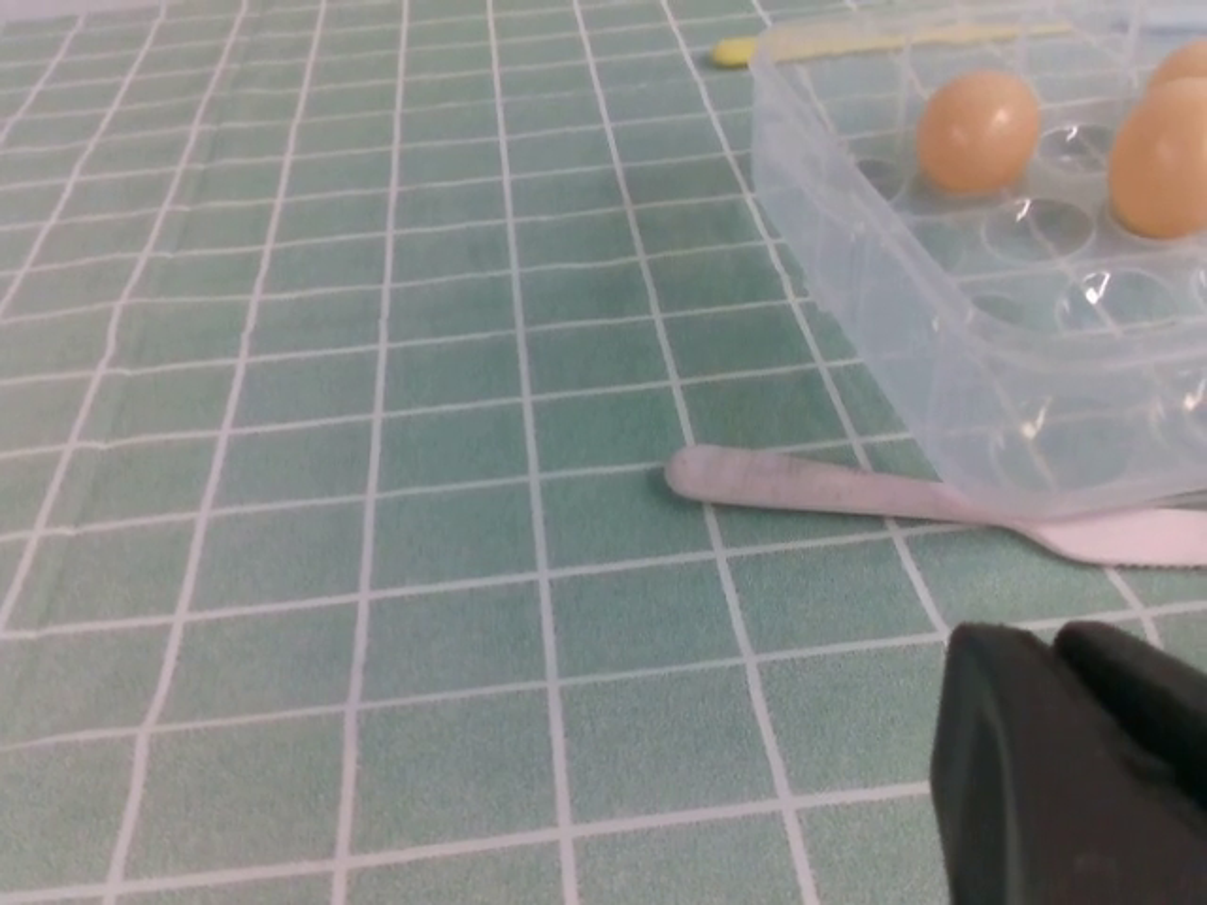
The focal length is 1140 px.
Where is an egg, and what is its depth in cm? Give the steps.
Location: (979, 127)
Opposite edges: (977, 70), (977, 197)
Span in the image = 197 - 70 = 127 px
Actual span ≈ 4.7 cm
Distance from the camera = focal length · actual span / span in the image = 1140 · 4.7 / 127 = 42.2 cm
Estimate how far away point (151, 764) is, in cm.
26.6
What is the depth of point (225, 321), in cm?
41.2
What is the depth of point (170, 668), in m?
0.289
